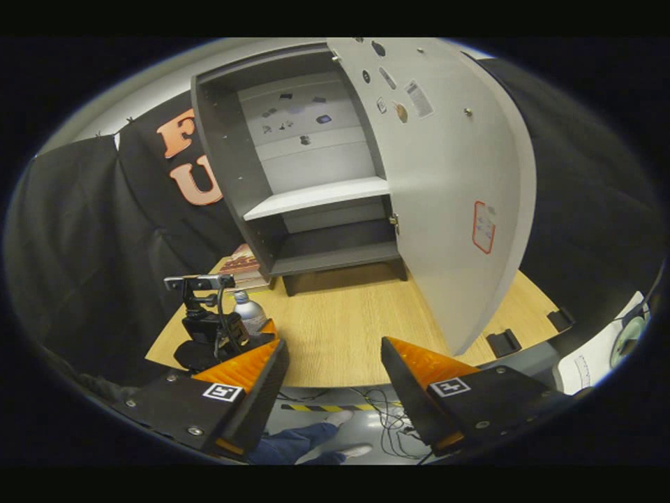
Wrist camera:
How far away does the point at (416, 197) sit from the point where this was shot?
38.3 centimetres.

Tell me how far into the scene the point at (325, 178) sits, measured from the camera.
79.9 centimetres.

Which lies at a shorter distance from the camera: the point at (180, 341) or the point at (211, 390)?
The point at (211, 390).

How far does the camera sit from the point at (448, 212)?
27.7 centimetres.

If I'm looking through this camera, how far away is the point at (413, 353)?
10.9 centimetres.

